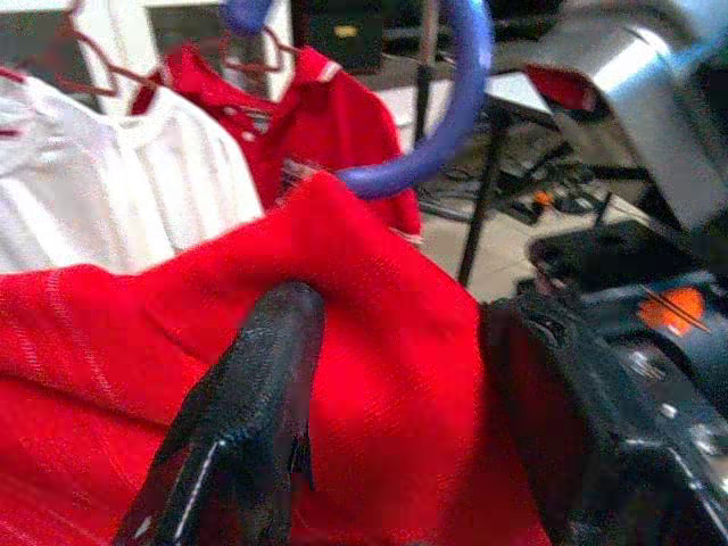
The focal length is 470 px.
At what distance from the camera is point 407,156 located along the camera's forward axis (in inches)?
3.77

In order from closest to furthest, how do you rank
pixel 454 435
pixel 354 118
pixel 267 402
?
1. pixel 267 402
2. pixel 454 435
3. pixel 354 118

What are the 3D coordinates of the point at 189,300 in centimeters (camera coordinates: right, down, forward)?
(-4.1, 0.6, 10.5)

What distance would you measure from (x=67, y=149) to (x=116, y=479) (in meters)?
0.438

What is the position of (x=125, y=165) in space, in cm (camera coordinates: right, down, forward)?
(-23.7, -10.5, 44.3)

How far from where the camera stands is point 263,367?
67mm

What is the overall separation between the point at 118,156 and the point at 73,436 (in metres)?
0.401

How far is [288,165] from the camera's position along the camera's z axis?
661mm

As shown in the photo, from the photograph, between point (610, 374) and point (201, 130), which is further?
point (201, 130)

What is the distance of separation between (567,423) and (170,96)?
523 millimetres

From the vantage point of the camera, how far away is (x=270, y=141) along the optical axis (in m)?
0.649

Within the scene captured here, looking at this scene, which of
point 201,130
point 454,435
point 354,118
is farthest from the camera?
point 354,118

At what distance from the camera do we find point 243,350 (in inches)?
2.78

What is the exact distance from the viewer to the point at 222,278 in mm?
102

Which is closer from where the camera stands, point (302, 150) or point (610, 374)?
point (610, 374)

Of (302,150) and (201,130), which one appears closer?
(201,130)

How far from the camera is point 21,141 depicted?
0.444 m

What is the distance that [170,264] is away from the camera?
106 mm

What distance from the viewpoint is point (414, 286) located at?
0.316ft

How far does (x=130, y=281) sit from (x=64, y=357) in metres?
0.022

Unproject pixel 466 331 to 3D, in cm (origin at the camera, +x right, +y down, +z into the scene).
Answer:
(2.0, 1.2, 9.6)
